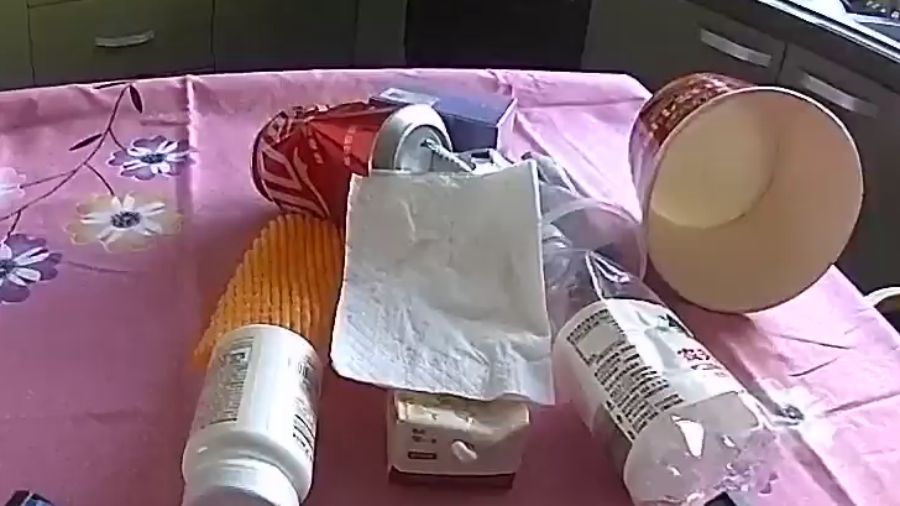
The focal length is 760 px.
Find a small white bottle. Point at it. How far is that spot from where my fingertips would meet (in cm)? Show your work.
Where the fingertips would meet: pixel (373, 487), depth ≈ 13.1 cm
Small white bottle: pixel (247, 459), depth ≈ 25.0 cm
Forward = object depth - fingertip depth = 25.0 - 13.1 = 11.9 cm
Right of the fingertips ≈ -4.3 cm
Down from the fingertips ≈ 2.3 cm
Total distance = √(forward² + right² + down²) = √(11.9² + (-4.3)² + 2.3²) = 12.9 cm
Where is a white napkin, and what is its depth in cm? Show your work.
Location: (440, 286)
Edges: (344, 283), (543, 283)
Size in the image = 543 - 344 = 199 px
Actual size ≈ 8.9 cm
Distance from the camera = focal length × actual size / size in the image = 760 × 8.9 / 199 = 34.0 cm
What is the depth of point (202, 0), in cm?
178.5
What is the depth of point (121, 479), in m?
0.287
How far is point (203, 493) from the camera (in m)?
0.241
